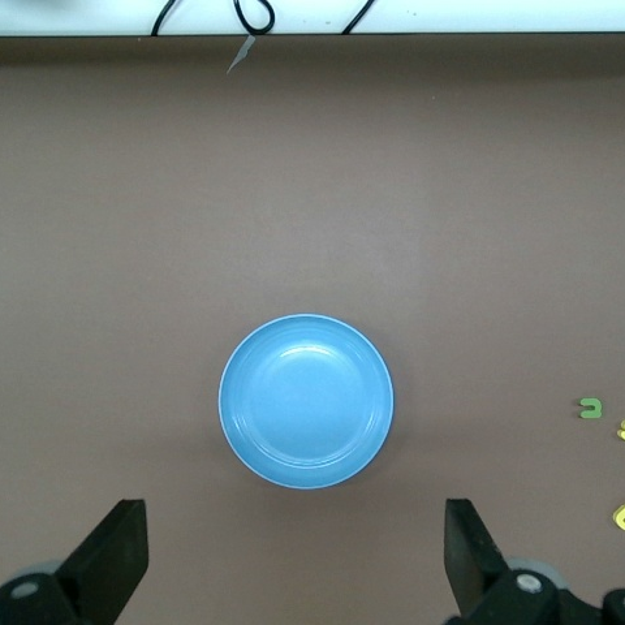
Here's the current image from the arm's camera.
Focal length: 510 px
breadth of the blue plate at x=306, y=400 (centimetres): 19.7
